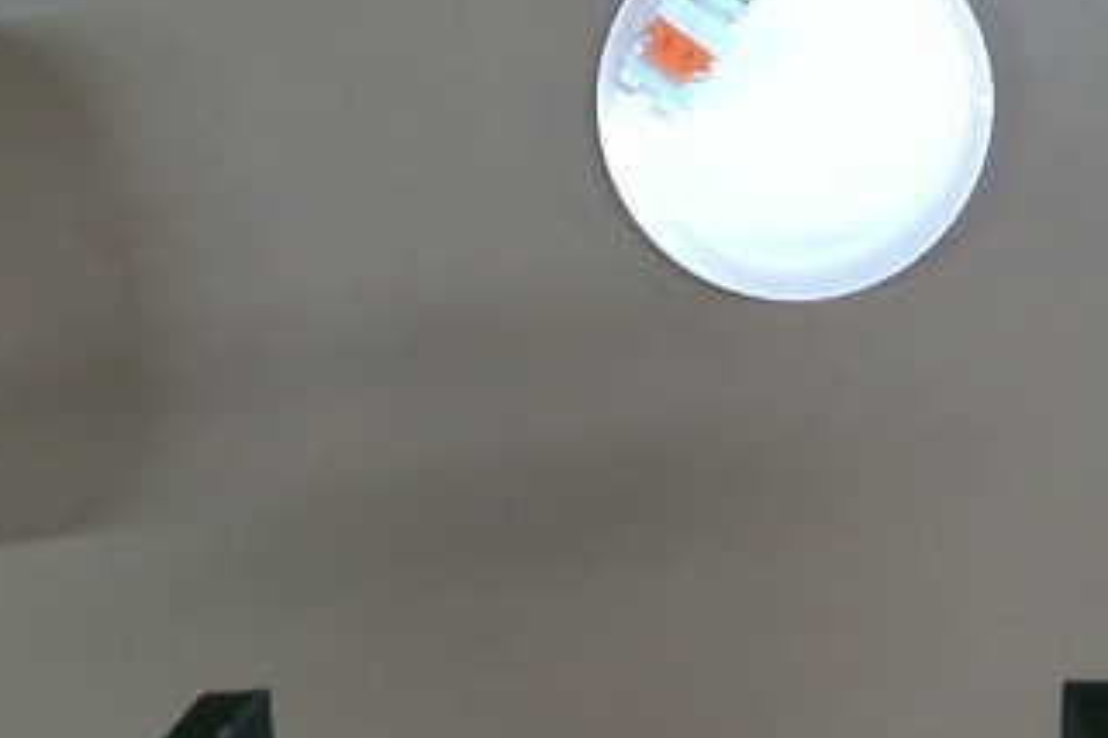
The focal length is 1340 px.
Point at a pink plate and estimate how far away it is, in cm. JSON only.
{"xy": [837, 132], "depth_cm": 63.7}
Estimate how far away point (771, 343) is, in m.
0.652
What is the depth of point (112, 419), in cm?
66.6
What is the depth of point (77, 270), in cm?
66.0
